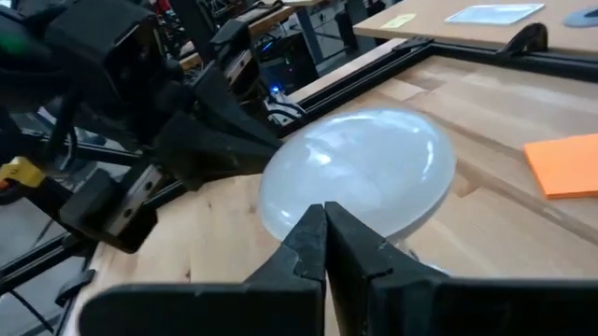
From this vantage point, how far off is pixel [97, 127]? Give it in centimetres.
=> 20.5 centimetres
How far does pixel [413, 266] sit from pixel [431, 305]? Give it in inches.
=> 1.0 inches
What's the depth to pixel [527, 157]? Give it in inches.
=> 12.0 inches
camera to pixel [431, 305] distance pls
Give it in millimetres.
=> 38 millimetres
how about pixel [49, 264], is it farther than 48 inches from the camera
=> no
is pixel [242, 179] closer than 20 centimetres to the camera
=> no
